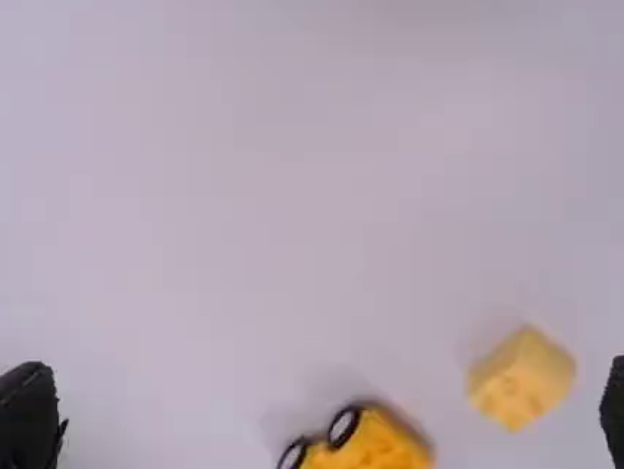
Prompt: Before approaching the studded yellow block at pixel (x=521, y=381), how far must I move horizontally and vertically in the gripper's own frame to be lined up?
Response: To line the gripper up with the studded yellow block at pixel (x=521, y=381) in its own frame, it should move 9.5 centimeters to the right and 14.1 centimeters down.

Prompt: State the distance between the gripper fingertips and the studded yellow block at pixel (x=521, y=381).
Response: The gap between the jaw tips and the studded yellow block at pixel (x=521, y=381) is about 22.3 centimeters.

